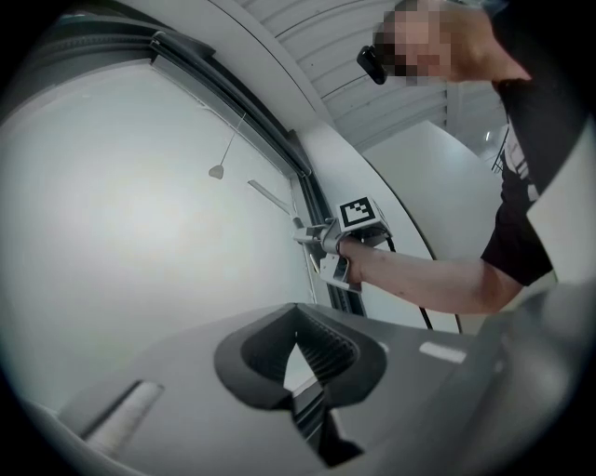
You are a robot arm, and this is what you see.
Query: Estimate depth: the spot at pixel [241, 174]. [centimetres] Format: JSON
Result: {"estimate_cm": 34.8}
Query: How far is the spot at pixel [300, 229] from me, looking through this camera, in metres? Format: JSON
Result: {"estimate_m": 0.309}
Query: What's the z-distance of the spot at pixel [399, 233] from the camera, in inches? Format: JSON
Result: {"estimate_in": 15.6}
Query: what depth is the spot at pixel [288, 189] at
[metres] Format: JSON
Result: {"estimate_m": 0.606}
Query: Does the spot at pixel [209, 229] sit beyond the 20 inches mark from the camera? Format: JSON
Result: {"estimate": false}
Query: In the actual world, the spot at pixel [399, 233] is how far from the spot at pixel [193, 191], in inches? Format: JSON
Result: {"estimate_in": 21.3}
